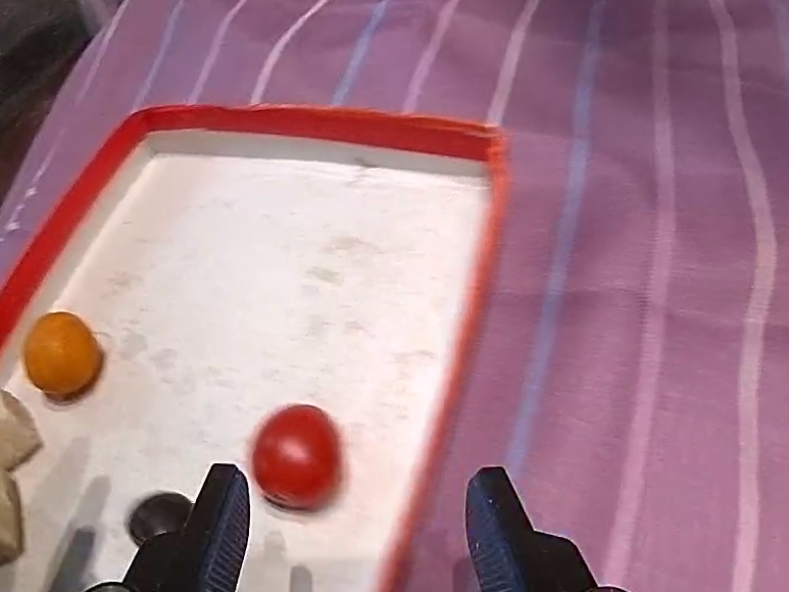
Question: How wide is the red tomato @ (x=297, y=441) from the gripper's point of view?
A: 8 millimeters
B: 28 millimeters
C: 14 millimeters
Answer: B

Question: Roughly how far is the orange @ (x=58, y=353) from the tray @ (x=251, y=261) in the actual scene?
A: 59 millimeters
B: 38 millimeters
C: 93 millimeters
D: 24 millimeters
Answer: C

Question: Which one is farther, camera-wise: the tray @ (x=251, y=261) or the red tomato @ (x=297, y=441)?
A: the red tomato
B: the tray
Answer: B

